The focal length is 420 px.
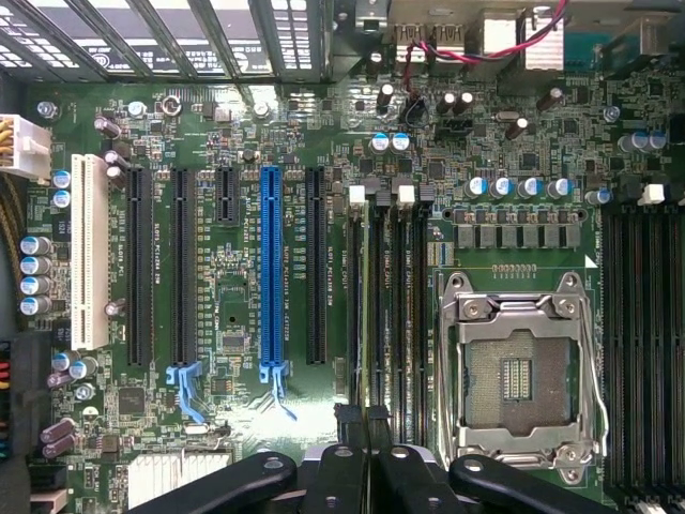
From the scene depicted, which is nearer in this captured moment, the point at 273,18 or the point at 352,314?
the point at 273,18

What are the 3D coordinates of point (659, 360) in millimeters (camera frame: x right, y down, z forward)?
(156, 48, 204)

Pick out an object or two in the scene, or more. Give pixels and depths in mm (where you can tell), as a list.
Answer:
- ram [365, 289]
- green motherboard [230, 290]: 199 mm
- small white end latch [356, 193]: 184 mm
- square silver processor socket [521, 369]: 201 mm

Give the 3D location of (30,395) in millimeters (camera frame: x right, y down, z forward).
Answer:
(-134, 58, 180)

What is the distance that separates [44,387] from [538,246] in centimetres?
23.6

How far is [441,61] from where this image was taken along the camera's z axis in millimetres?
190

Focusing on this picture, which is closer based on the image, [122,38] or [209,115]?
[122,38]

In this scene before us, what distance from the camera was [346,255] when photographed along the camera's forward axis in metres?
0.202

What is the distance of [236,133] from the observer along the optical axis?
20.0 cm

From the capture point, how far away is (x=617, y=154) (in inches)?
8.15

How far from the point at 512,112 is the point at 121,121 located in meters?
0.188

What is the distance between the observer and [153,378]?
19.7 centimetres

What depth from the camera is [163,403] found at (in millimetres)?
198

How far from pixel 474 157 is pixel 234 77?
0.395ft

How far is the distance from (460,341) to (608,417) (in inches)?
3.30

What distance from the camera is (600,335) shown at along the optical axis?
0.205 meters

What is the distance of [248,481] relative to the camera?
0.277 ft
